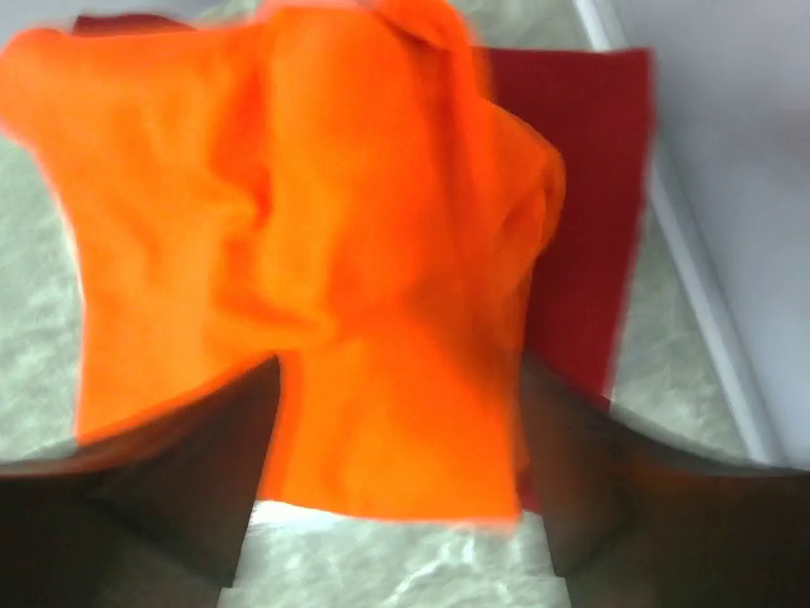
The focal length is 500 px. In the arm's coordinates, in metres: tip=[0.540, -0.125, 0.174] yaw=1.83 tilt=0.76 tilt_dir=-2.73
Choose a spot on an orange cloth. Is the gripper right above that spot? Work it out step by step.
Orange cloth: at (243, 186)
Where the gripper would land: (411, 344)
Error right in the picture ≈ -0.063 m
Error up in the picture ≈ 0.055 m
Picture right, in the arm's axes = (cos(yaw), sin(yaw)) = (cos(1.83), sin(1.83)) = (-0.256, 0.967)
Picture up, in the arm's axes = (-sin(yaw), cos(yaw)) = (-0.967, -0.256)
Move = error right × picture right + error up × picture up = -0.063 × (-0.256, 0.967) + 0.055 × (-0.967, -0.256) = (-0.037, -0.075) m
Goal = tip + move = (0.540, -0.125) + (-0.037, -0.075) = (0.503, -0.200) m
Distance to move = √((-0.037)² + (-0.075)²) = 0.084 m
Lined up (within 0.02 m)? 0.084 ≥ 0.02, so no
